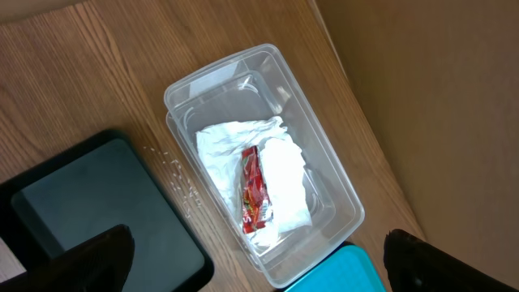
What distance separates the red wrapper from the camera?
16 inches or so.
